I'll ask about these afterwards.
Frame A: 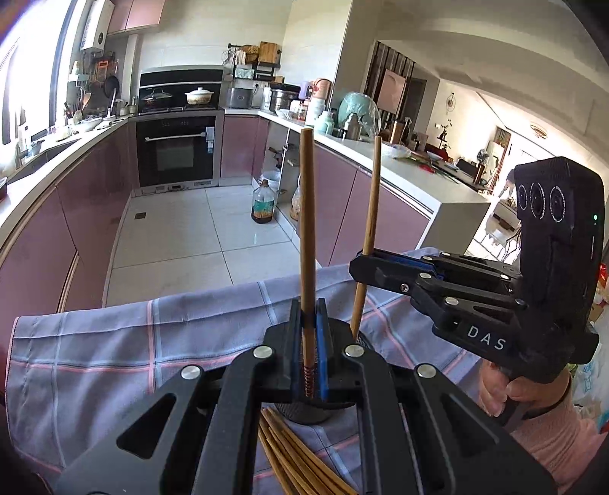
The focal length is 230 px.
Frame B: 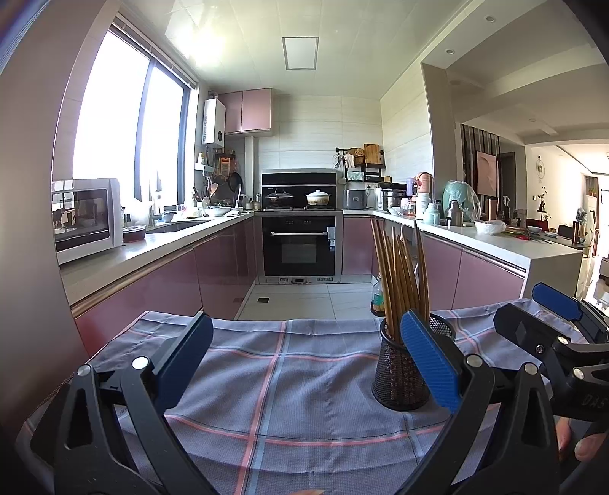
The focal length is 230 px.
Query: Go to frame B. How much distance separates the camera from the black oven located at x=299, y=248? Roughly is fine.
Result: approximately 2.5 meters
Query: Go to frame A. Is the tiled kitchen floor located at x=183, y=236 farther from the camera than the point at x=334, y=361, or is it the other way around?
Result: the tiled kitchen floor located at x=183, y=236
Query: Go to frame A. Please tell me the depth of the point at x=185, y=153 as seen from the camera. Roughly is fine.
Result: approximately 1.9 meters
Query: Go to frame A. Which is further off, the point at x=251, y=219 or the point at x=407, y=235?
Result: the point at x=251, y=219
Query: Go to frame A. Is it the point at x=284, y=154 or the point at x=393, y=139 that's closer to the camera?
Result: the point at x=393, y=139
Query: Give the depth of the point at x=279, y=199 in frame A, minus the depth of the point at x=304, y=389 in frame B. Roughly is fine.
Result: 1.6 meters
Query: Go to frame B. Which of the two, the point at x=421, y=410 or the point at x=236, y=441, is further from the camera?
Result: the point at x=421, y=410
